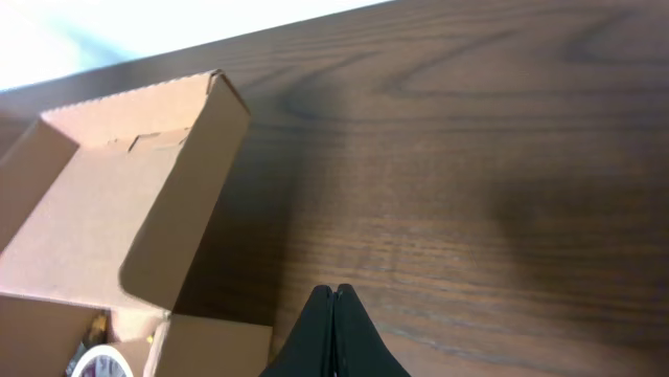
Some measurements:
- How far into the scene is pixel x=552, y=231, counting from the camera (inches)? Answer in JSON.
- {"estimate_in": 7.8}
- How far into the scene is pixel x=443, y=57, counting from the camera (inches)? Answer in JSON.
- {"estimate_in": 10.8}
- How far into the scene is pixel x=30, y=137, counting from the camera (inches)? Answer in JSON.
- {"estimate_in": 10.6}
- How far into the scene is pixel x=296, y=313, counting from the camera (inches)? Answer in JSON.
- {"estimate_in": 9.5}
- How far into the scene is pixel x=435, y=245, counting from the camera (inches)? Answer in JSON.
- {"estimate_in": 8.7}
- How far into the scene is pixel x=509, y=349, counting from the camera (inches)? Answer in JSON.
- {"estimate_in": 7.3}
